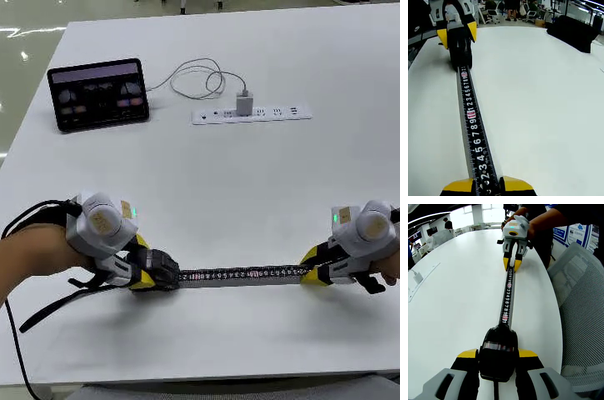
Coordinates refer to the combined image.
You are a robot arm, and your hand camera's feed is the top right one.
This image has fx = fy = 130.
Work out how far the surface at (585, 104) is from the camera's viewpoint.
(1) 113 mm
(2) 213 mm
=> (2)
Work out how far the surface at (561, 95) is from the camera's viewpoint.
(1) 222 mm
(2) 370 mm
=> (1)
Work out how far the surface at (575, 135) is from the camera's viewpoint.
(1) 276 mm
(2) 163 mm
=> (2)
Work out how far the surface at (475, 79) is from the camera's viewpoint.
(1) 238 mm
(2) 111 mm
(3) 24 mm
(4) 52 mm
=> (1)
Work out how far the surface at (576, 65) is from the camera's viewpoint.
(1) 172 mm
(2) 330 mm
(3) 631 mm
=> (2)
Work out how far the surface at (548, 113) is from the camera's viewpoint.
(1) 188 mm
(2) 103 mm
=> (1)
